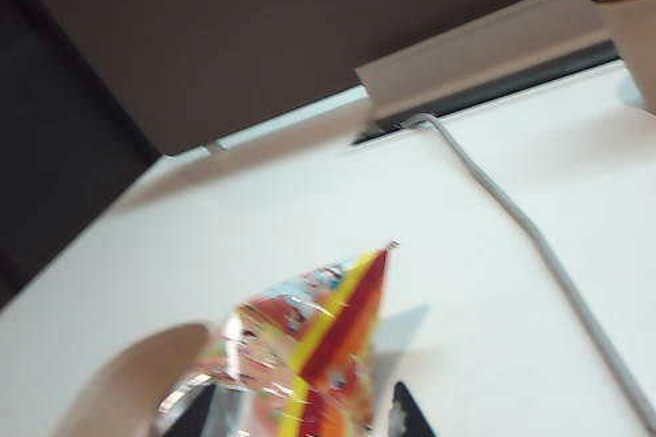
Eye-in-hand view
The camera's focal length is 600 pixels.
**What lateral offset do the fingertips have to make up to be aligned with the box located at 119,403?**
16 cm left

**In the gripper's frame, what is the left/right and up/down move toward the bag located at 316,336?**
2 cm left and 16 cm down

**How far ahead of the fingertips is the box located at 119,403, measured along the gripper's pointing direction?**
20 cm

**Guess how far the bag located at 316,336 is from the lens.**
32 cm

